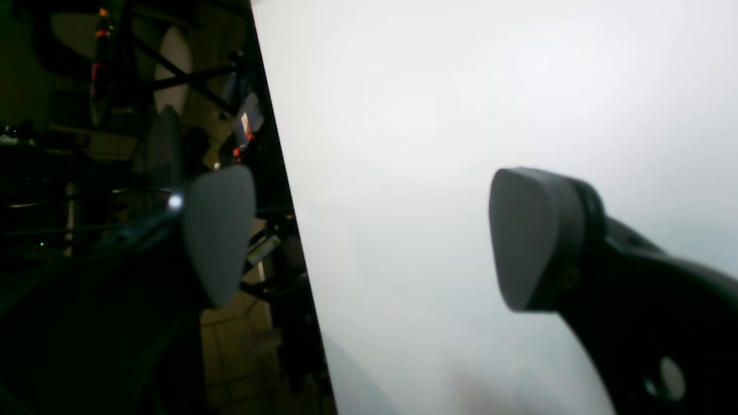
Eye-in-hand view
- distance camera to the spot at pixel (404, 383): 30.5 centimetres
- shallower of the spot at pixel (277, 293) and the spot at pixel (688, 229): the spot at pixel (688, 229)
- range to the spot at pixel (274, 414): 149.4 centimetres
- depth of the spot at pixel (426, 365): 28.7 centimetres
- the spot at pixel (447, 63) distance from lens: 28.4 centimetres
